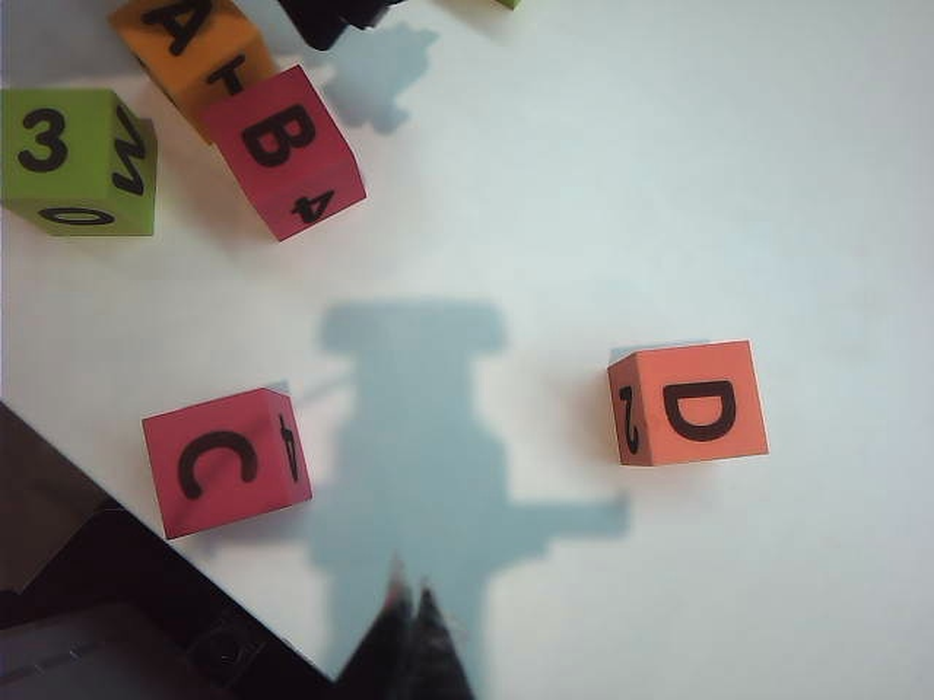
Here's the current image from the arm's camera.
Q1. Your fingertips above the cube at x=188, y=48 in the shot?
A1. No.

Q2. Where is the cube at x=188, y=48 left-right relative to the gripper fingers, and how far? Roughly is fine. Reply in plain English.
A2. 13 cm to the left or so.

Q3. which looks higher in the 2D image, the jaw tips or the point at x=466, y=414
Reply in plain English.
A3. The point at x=466, y=414 is higher in the 2D image.

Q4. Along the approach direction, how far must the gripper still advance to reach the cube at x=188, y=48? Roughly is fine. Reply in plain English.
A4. The cube at x=188, y=48: 26 cm.

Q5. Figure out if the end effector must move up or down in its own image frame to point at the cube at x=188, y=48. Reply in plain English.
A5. It's up.

